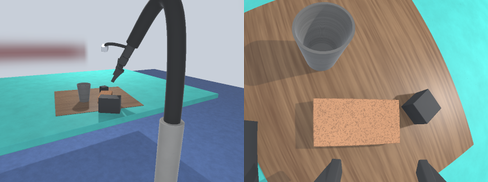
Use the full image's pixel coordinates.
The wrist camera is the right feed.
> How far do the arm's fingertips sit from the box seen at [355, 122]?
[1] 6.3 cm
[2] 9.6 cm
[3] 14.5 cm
2
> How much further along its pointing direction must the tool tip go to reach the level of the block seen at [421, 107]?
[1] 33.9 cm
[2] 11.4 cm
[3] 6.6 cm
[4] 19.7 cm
2
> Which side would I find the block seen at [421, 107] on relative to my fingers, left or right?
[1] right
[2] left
1
